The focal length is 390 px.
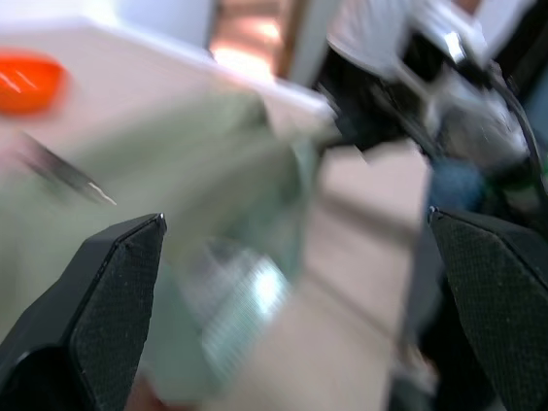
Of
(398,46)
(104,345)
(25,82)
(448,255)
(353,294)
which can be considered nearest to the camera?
(104,345)

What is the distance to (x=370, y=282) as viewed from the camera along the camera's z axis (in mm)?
365

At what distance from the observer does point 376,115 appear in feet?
1.017

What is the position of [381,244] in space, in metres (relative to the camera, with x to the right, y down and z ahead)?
(0.118, 0.042, 0.422)

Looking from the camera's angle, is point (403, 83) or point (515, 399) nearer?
point (515, 399)

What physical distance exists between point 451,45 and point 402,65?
3.5cm

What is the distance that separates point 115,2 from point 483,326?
1056 mm

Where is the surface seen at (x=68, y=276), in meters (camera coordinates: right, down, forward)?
(-0.036, 0.013, 0.066)

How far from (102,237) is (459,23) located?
0.268 metres

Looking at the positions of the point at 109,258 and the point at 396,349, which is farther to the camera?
the point at 396,349

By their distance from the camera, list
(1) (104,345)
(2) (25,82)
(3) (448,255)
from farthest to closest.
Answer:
(2) (25,82) > (3) (448,255) > (1) (104,345)

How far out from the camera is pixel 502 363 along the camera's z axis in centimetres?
7.2

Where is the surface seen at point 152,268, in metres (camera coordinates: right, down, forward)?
(-0.030, 0.015, 0.092)

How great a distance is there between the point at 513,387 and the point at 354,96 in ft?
0.909

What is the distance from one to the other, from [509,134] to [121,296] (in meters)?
0.326

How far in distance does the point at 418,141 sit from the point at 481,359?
0.245 metres

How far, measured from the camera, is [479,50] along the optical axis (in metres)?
0.250

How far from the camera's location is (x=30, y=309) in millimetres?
61

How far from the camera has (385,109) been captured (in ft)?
0.993

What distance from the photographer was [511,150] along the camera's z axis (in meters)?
0.318

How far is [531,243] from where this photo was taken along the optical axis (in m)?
0.074

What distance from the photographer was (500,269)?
0.245 feet

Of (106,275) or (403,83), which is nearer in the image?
(106,275)
